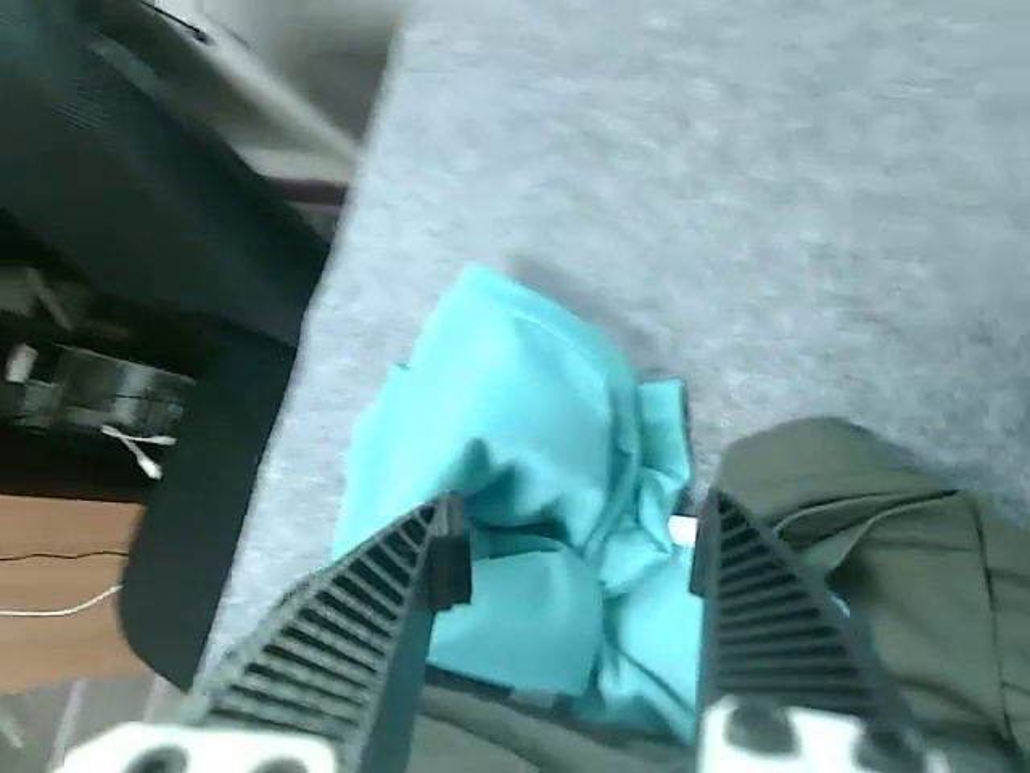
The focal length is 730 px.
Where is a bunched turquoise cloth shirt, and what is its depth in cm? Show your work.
Pixel: (515, 467)
Endpoints: (486, 682), (611, 339)
Apparent size = sqrt((611 - 486)^2 + (682 - 339)^2) = 365 px
Actual size: about 12.6 cm
Distance from the camera = focal length * actual size / apparent size = 730 * 12.6 / 365 = 25.2 cm
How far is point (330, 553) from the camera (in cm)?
35.7
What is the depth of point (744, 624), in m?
0.093
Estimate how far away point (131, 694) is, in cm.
146.5
